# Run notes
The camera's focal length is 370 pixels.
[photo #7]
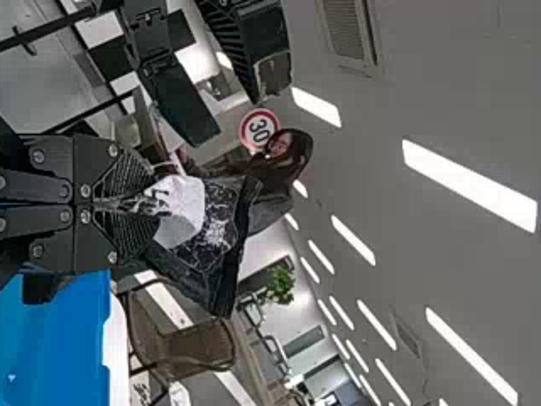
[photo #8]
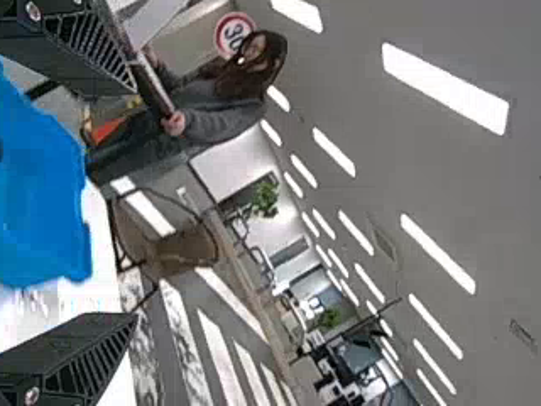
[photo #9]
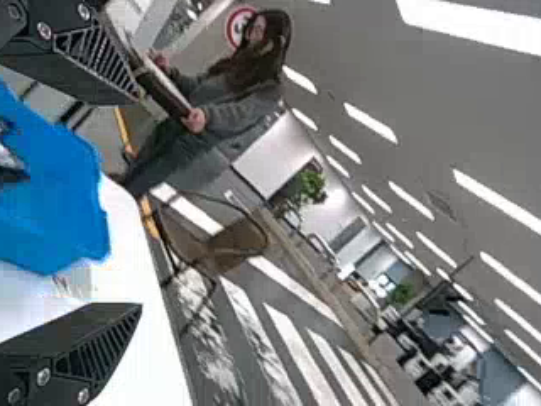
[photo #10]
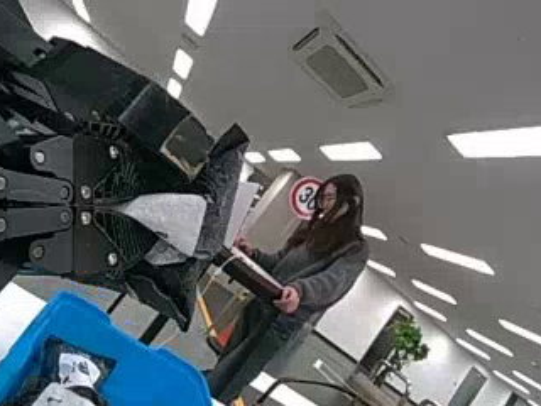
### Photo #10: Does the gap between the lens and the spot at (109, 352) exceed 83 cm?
No

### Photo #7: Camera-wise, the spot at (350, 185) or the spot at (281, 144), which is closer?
The spot at (281, 144), I think.

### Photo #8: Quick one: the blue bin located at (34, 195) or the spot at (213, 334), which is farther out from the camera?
My answer is the spot at (213, 334).

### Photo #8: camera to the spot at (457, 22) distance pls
Depth: 232 cm.

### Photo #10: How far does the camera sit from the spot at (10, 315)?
I'd say 50 cm.

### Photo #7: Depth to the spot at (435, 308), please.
The camera is 410 cm from the spot at (435, 308).

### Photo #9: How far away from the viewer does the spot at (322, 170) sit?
It's about 705 cm away.

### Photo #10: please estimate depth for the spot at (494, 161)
295 cm from the camera.

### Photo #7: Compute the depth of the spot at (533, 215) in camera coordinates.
Close to 224 cm.

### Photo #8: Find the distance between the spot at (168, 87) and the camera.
Approximately 175 cm.

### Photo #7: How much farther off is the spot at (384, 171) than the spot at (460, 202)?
Depth difference is 88 cm.

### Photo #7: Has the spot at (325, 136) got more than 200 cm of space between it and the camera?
Yes

